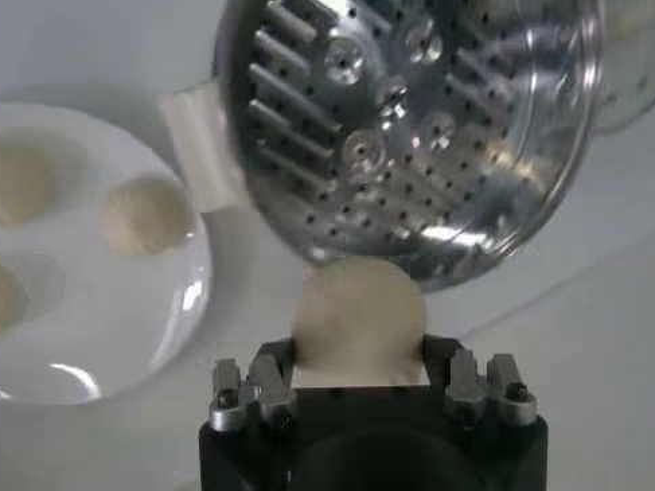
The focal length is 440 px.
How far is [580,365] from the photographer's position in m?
0.545

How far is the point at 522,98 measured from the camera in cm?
41.4

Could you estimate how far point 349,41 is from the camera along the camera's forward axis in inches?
14.16

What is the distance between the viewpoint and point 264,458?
132mm

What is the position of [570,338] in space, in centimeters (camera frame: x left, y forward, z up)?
(-33.6, 59.0, -12.8)

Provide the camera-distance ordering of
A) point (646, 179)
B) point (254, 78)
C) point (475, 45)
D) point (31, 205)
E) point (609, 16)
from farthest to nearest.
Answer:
point (646, 179) > point (609, 16) > point (31, 205) > point (475, 45) > point (254, 78)

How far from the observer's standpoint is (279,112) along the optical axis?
1.186ft

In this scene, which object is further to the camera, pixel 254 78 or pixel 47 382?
pixel 47 382

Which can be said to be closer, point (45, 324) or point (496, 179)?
point (496, 179)

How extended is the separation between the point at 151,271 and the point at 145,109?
175mm

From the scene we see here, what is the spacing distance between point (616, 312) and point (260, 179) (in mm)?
533

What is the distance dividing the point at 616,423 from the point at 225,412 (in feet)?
1.632

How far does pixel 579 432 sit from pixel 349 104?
432 millimetres

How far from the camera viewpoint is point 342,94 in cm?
37.0

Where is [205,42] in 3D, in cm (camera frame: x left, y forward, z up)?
(12.7, 46.9, 21.1)

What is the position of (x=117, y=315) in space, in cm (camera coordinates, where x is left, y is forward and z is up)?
(23.8, 51.2, -8.0)

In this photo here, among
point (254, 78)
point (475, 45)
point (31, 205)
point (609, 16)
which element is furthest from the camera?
point (609, 16)

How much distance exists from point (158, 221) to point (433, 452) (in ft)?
1.310

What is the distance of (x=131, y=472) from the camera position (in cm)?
56.7

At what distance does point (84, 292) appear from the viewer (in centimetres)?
49.8

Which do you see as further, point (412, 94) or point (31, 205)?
point (31, 205)

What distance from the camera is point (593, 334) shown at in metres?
0.579

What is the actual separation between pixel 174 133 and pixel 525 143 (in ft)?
1.031
